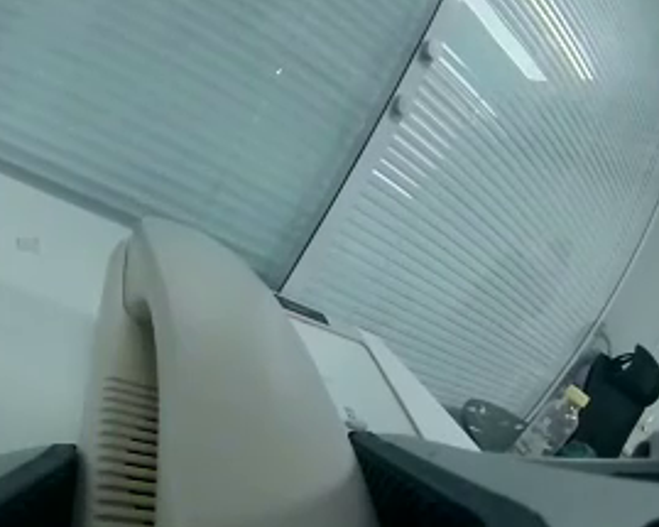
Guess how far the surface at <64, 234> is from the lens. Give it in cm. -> 29.6
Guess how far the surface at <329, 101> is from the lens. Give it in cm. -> 49.8
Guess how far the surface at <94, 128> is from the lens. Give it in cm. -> 36.7
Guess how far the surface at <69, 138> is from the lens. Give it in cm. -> 35.6
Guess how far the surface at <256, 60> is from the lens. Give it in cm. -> 42.9
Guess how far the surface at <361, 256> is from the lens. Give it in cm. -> 62.2
